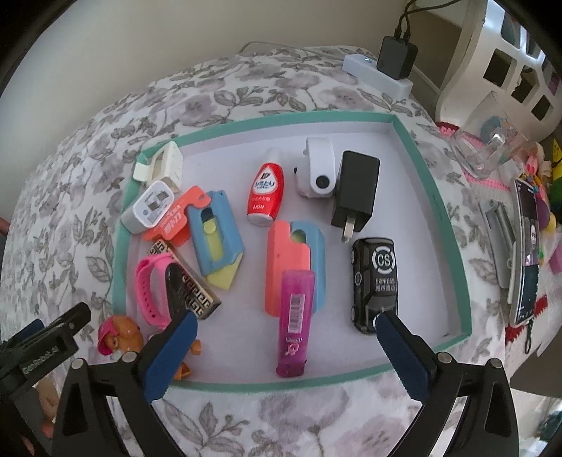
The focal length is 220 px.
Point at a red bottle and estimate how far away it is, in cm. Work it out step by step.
Position in the image: (266, 192)
Edges: (253, 183), (283, 190)
Size in pixels = √((283 − 253)² + (190 − 183)²) = 31 px
True size ≈ 2.6 cm
Depth = focal length × true size ÷ size in pixels = 220 × 2.6 ÷ 31 = 18.5 cm
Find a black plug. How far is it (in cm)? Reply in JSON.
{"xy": [358, 176], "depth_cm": 14.5}
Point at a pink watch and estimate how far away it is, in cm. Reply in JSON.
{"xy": [153, 315], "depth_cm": 15.6}
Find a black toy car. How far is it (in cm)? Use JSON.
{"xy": [373, 259], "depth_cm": 13.8}
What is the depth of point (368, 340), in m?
0.15
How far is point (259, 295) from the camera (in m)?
0.16
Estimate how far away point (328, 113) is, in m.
0.19
